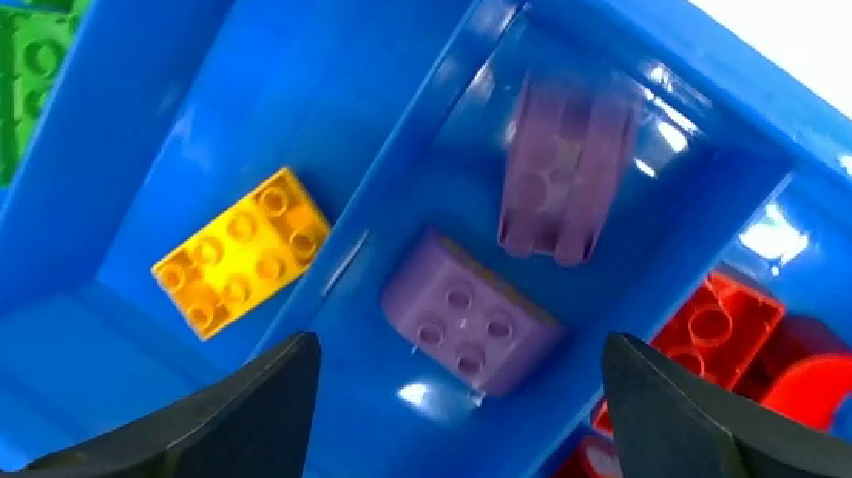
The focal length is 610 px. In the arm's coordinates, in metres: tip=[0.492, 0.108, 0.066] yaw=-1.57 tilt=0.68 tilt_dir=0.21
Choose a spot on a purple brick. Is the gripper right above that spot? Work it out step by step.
Purple brick: at (451, 309)
Going straight down, the gripper lands at: (485, 294)
Gap right in the image ≈ -0.011 m
Gap up in the image ≈ -0.005 m
Image right, in the arm's axes = (cos(yaw), sin(yaw)) = (cos(-1.57), sin(-1.57)) = (0.001, -1.000)
Image up, in the arm's axes = (-sin(yaw), cos(yaw)) = (1.000, 0.001)
Move = gap right × image right + gap up × image up = -0.011 × (0.001, -1.000) + (-0.005) × (1.000, 0.001) = (-0.005, 0.011) m
Target = tip + move = (0.492, 0.108) + (-0.005, 0.011) = (0.487, 0.119) m
Distance to move = √((-0.005)² + 0.011²) = 0.012 m
Lined up (within 0.02 m)? 0.012 < 0.02, so yes
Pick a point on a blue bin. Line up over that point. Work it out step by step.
Blue bin: at (344, 31)
Going straight down, the gripper lands at: (485, 294)
Gap right in the image ≈ -0.050 m
Gap up in the image ≈ 0.085 m
Image right, in the arm's axes = (cos(yaw), sin(yaw)) = (cos(-1.57), sin(-1.57)) = (0.001, -1.000)
Image up, in the arm's axes = (-sin(yaw), cos(yaw)) = (1.000, 0.001)
Move = gap right × image right + gap up × image up = -0.050 × (0.001, -1.000) + 0.085 × (1.000, 0.001) = (0.085, 0.050) m
Target = tip + move = (0.492, 0.108) + (0.085, 0.050) = (0.577, 0.158) m
Distance to move = √(0.085² + 0.050²) = 0.099 m
Lined up before the move (within 0.02 m)? 0.099 ≥ 0.02, so no
